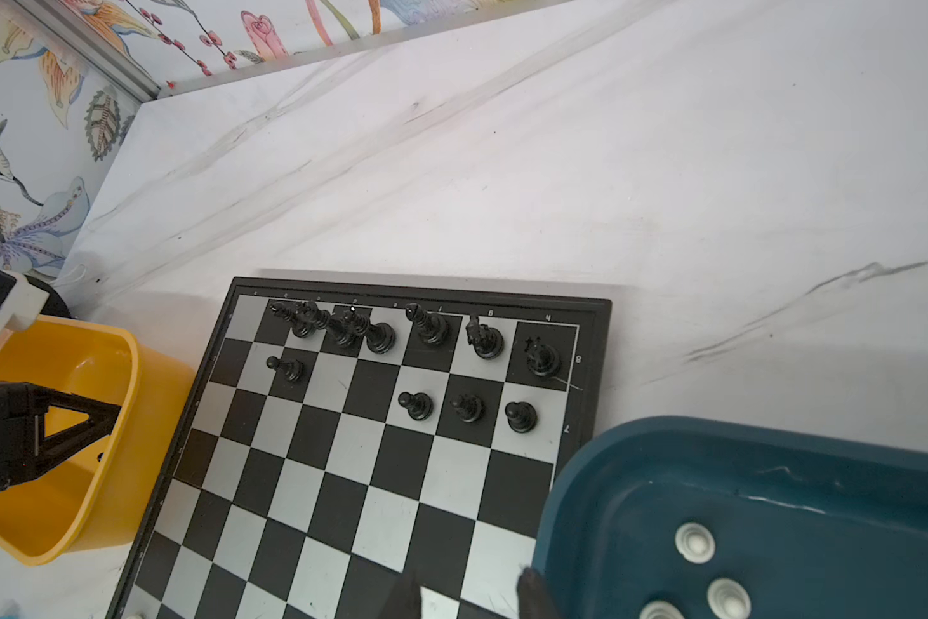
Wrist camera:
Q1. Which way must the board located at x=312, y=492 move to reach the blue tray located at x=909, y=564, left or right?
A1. right

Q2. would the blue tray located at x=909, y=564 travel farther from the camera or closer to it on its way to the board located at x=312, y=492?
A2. farther

